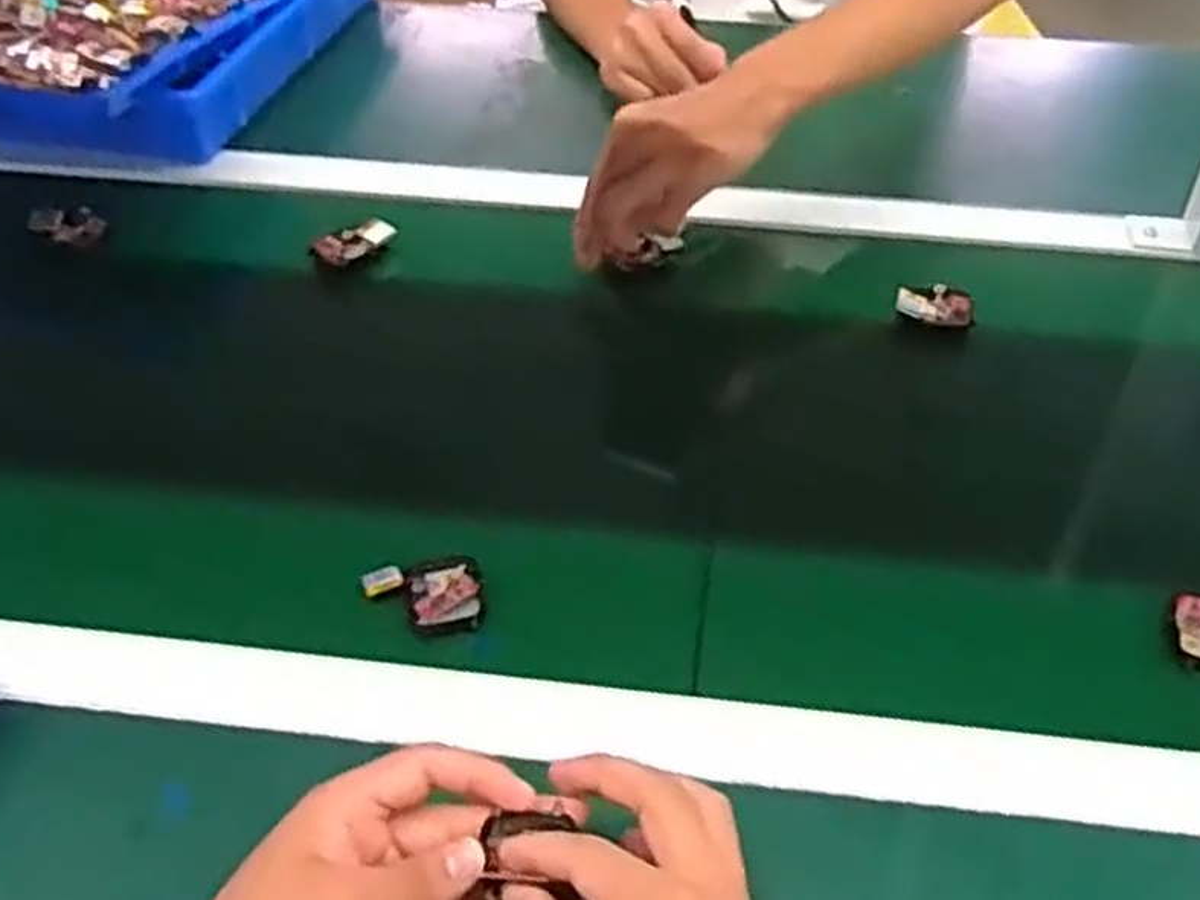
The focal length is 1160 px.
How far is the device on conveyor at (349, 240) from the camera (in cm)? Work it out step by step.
Edge pixels: (316, 258), (395, 226)
True size ≈ 5.9 cm
Size in the image = √((395 - 316)² + (258 - 226)²) = 85 px
Depth = focal length · true size / size in the image = 1160 · 5.9 / 85 = 80.5 cm
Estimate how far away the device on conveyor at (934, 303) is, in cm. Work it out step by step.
Edge pixels: (895, 302), (974, 308)
True size ≈ 5.2 cm
Size in the image = √((974 - 895)² + (308 - 302)²) = 79 px
Depth = focal length · true size / size in the image = 1160 · 5.2 / 79 = 76.4 cm
